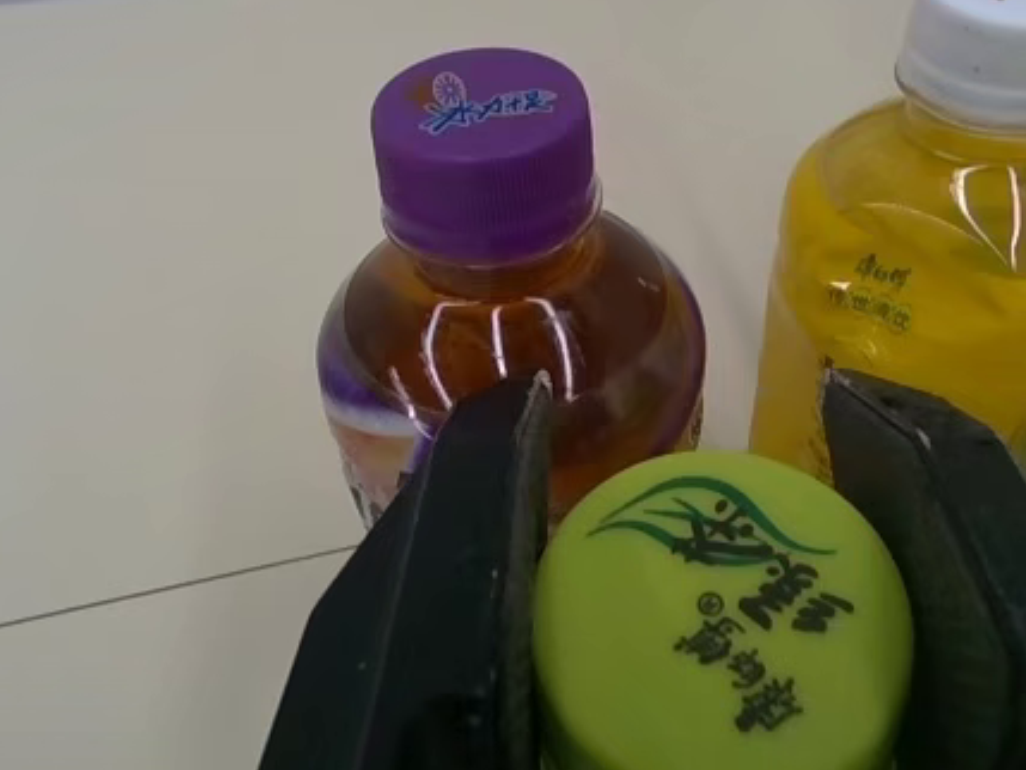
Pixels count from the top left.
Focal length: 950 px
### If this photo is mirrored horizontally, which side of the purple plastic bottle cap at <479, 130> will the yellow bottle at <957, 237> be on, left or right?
Left

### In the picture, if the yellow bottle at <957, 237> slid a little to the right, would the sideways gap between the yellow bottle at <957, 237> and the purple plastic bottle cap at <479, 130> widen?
Yes

